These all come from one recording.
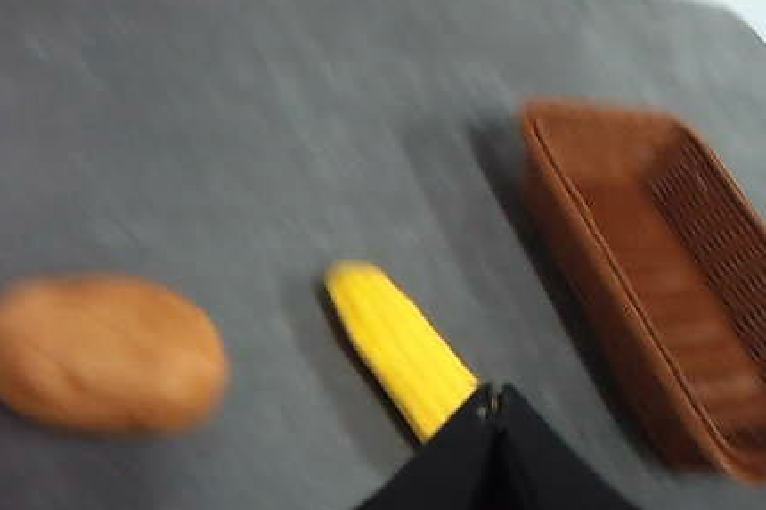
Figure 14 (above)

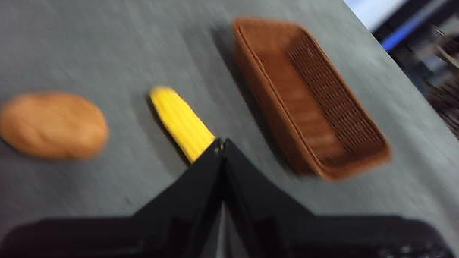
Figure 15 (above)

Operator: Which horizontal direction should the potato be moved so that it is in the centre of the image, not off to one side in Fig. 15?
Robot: right
